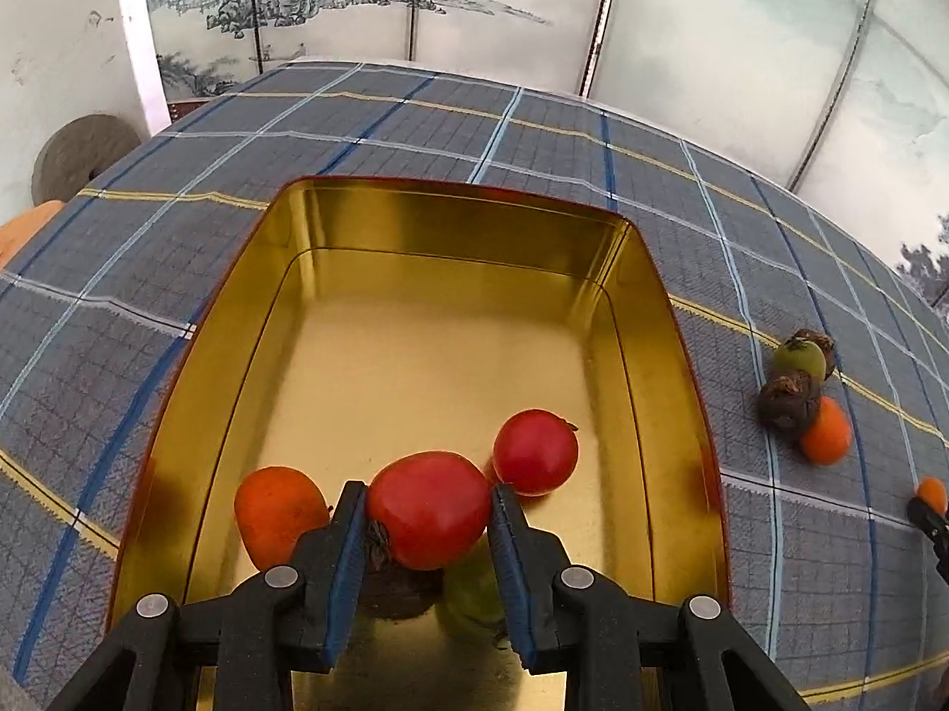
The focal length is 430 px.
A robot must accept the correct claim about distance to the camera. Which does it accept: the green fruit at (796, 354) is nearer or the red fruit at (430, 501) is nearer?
the red fruit is nearer

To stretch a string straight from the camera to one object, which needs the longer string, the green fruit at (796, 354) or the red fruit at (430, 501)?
the green fruit

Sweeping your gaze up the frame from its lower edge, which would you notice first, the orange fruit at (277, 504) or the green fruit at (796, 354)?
the orange fruit

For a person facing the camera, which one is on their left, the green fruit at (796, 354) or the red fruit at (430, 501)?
the green fruit

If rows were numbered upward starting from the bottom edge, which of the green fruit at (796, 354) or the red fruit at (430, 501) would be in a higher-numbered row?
the green fruit

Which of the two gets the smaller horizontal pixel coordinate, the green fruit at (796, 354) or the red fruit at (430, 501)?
the red fruit

